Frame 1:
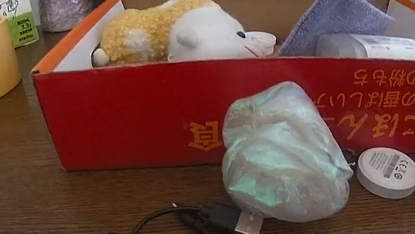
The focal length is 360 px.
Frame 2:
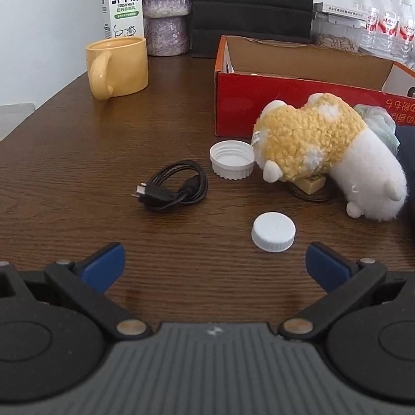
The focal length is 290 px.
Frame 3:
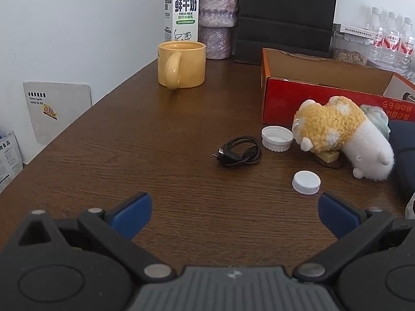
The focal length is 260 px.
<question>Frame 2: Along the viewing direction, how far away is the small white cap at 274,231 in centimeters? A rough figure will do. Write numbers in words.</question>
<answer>Eighteen centimetres.</answer>
